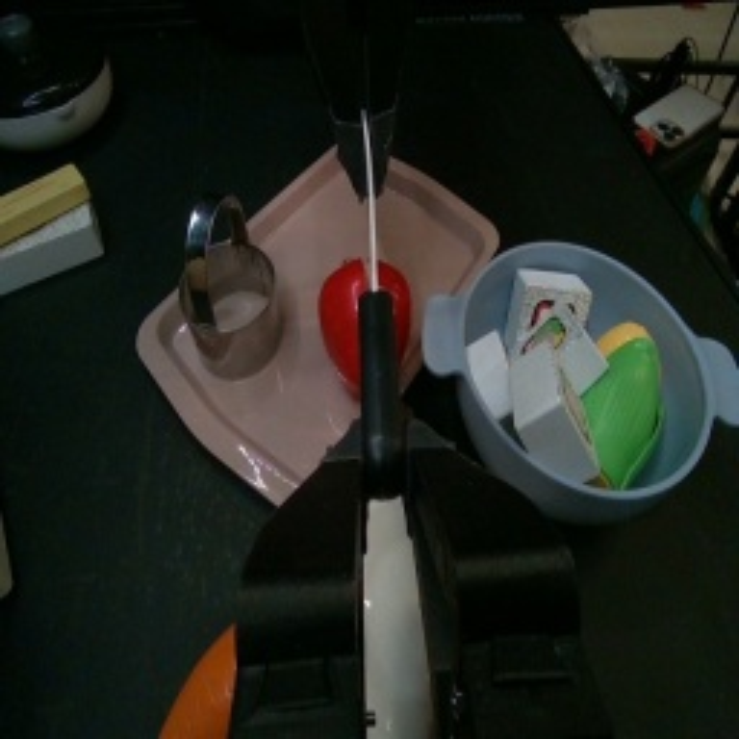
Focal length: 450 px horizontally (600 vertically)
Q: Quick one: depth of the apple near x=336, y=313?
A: The camera is 24.1 cm from the apple near x=336, y=313.
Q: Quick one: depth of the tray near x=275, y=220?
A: The camera is 34.1 cm from the tray near x=275, y=220.
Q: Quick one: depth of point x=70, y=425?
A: The camera is 26.0 cm from point x=70, y=425.
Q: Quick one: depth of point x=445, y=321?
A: The camera is 22.6 cm from point x=445, y=321.
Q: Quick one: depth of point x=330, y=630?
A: The camera is 7.1 cm from point x=330, y=630.
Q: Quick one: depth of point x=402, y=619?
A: The camera is 21.0 cm from point x=402, y=619.
